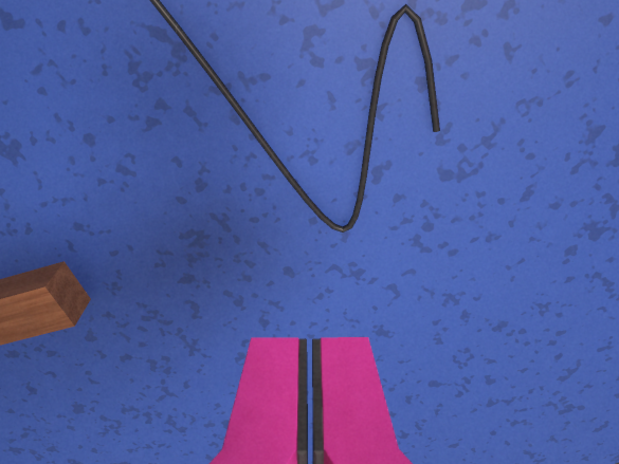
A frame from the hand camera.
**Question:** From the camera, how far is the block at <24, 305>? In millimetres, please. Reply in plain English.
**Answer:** About 307 millimetres.

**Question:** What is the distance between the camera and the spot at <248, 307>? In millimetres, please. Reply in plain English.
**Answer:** Around 344 millimetres.

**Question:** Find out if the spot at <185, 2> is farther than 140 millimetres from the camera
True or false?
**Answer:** True

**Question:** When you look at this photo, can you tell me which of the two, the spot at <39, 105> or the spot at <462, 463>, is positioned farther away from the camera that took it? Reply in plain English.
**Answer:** The spot at <462, 463>.

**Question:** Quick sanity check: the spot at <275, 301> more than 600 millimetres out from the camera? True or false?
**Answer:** False

